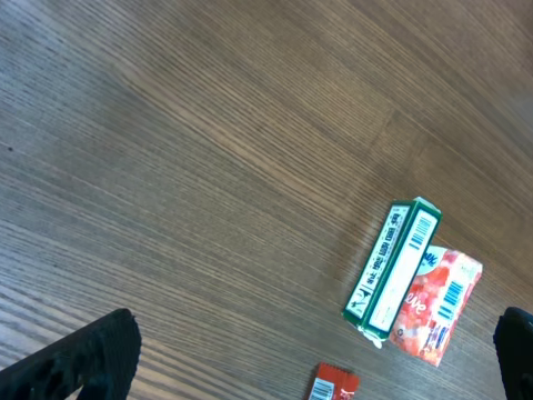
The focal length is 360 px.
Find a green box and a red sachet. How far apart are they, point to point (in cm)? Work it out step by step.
Green box: at (413, 217), depth ≈ 24.4 cm
Red sachet: at (330, 381), depth ≈ 25.6 cm
Gap across the image ≈ 13.1 cm
Depth gap = 25.6 − 24.4 = 1.2 cm
Total distance = √(gap across the image² + depth gap²) = √(13.1² + 1.2²) = 13.2 cm
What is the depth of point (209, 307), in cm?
22.8
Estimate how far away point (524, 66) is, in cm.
32.9
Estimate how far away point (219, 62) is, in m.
0.227
